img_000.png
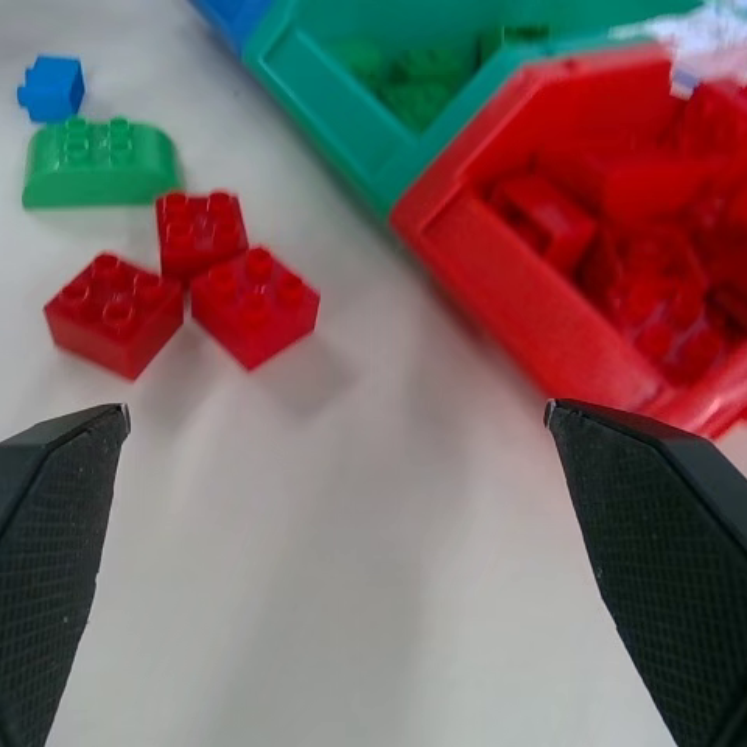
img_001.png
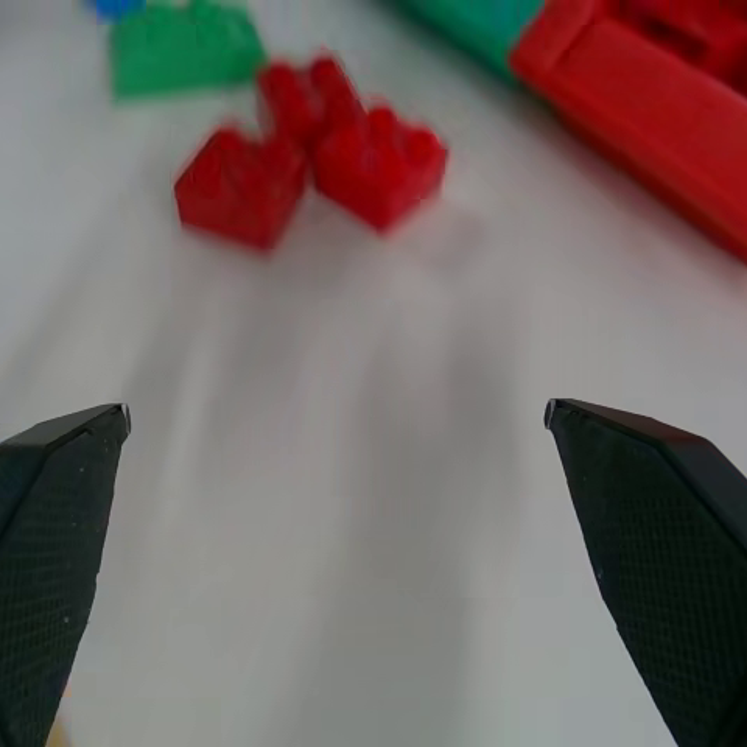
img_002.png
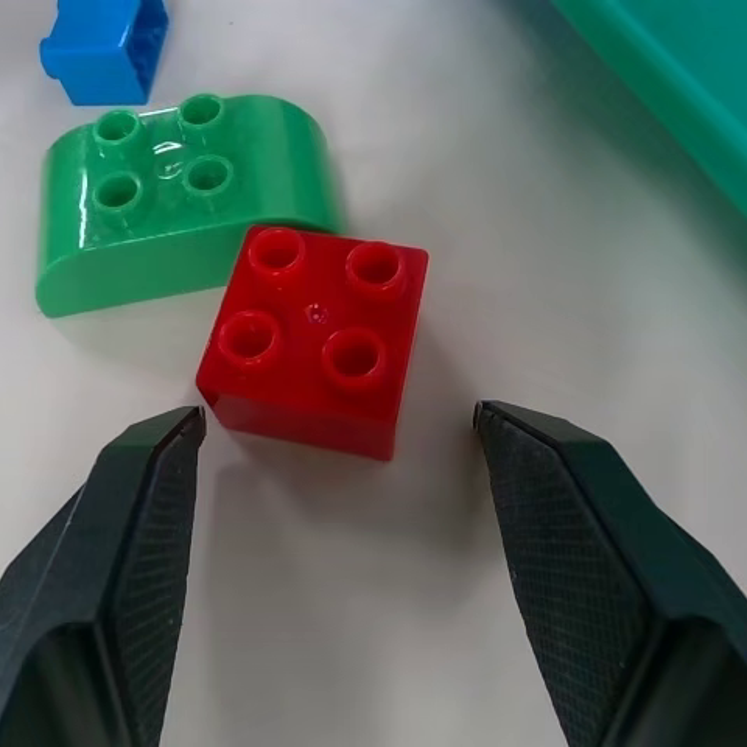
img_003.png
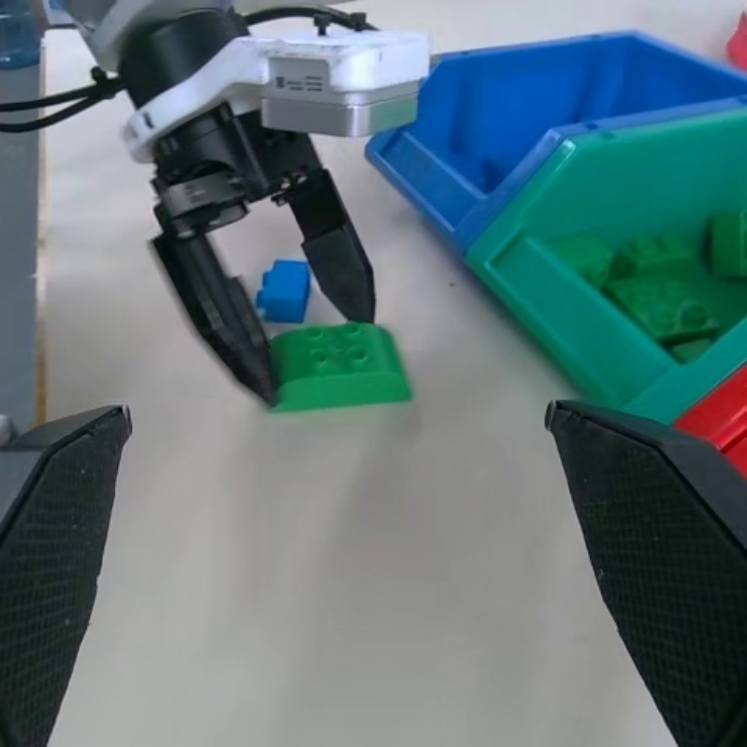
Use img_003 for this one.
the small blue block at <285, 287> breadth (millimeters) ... 24
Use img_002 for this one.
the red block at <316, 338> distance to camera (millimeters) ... 94
